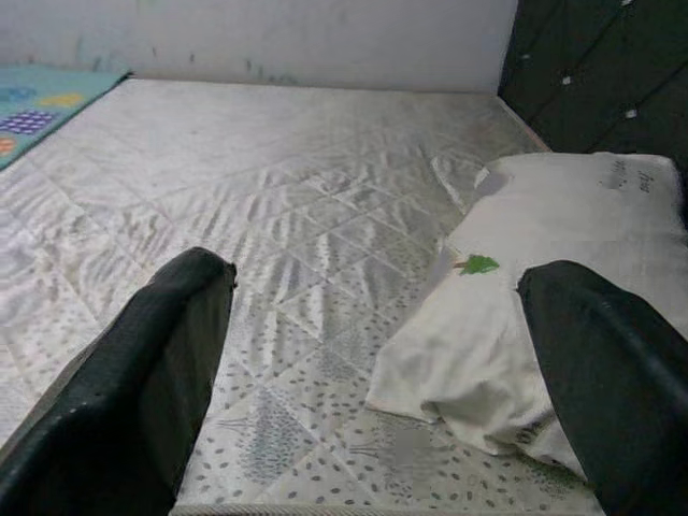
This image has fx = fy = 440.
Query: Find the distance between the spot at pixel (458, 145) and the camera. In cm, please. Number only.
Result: 111.3
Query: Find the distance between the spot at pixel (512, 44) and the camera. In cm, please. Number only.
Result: 131.3
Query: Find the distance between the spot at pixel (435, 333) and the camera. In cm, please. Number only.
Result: 48.7
